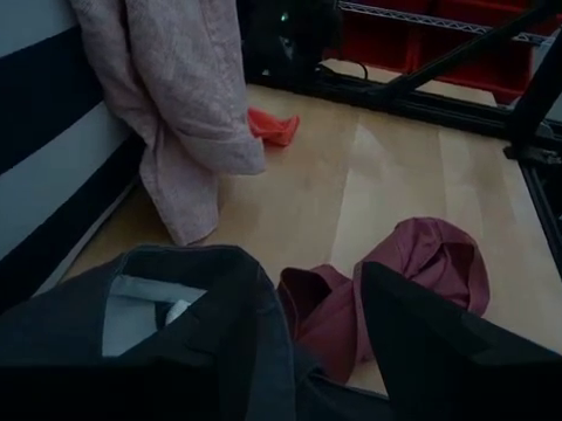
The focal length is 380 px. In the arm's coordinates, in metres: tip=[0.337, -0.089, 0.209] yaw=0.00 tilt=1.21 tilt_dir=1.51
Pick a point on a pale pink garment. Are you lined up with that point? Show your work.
Pale pink garment: at (162, 42)
Spot straight below the gripper: below the picture
Offset right in the picture ~ -0.094 m
Offset up in the picture ~ 0.217 m
Picture right, in the arm's axes = (cos(yaw), sin(yaw)) = (cos(0.00), sin(0.00)) = (1.000, 0.000)
Picture up, in the arm's axes = (-sin(yaw), cos(yaw)) = (0.000, 1.000)
Move = offset right * picture right + offset up * picture up = -0.094 * (1.000, 0.000) + 0.217 * (0.000, 1.000) = (-0.094, 0.217) m
Goal = tip + move = (0.337, -0.089) + (-0.094, 0.217) = (0.243, 0.128) m
Length of the move = sqrt((-0.094)**2 + 0.217**2) = 0.236 m
Lined up (within 0.02 m)? 0.236 >= 0.02, so no
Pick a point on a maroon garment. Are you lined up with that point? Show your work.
Maroon garment: at (430, 252)
Spot straight below the gripper: below the picture
Offset right in the picture ~ 0.153 m
Offset up in the picture ~ 0.168 m
Picture right, in the arm's axes = (cos(yaw), sin(yaw)) = (cos(0.00), sin(0.00)) = (1.000, 0.000)
Picture up, in the arm's axes = (-sin(yaw), cos(yaw)) = (0.000, 1.000)
Move = offset right * picture right + offset up * picture up = 0.153 * (1.000, 0.000) + 0.168 * (0.000, 1.000) = (0.153, 0.168) m
Goal = tip + move = (0.337, -0.089) + (0.153, 0.168) = (0.490, 0.079) m
Length of the move = sqrt(0.153**2 + 0.168**2) = 0.227 m
Lined up (within 0.02 m)? 0.227 >= 0.02, so no
